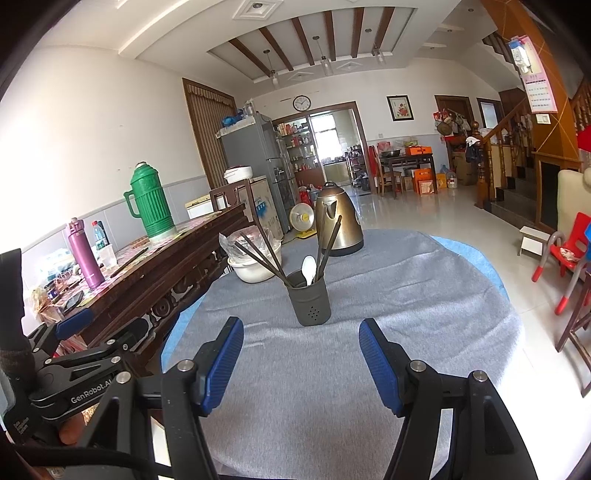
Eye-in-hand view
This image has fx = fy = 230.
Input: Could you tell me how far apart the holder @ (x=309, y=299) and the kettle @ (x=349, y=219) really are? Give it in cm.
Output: about 36.7 centimetres
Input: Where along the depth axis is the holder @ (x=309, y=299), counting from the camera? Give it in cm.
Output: about 43.0 centimetres
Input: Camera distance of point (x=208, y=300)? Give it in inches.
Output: about 26.5 inches
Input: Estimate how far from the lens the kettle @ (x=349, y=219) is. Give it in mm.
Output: about 701 millimetres
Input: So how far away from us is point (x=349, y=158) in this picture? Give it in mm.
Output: about 4551 millimetres
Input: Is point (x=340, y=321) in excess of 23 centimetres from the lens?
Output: yes
